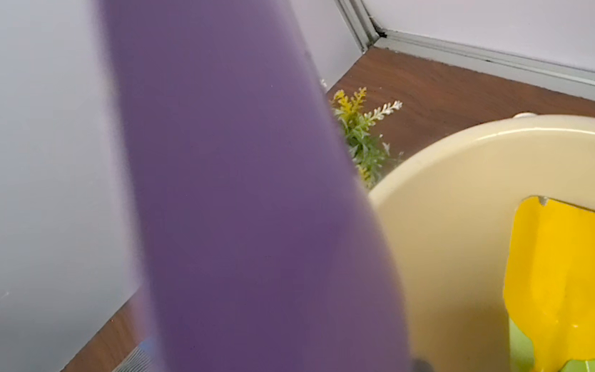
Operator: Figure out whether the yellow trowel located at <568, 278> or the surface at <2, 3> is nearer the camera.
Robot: the yellow trowel located at <568, 278>
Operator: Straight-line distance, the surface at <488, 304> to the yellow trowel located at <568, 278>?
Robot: 67 mm
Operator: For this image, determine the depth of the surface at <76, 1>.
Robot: 543 mm
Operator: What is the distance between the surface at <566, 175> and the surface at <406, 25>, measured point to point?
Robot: 469 mm
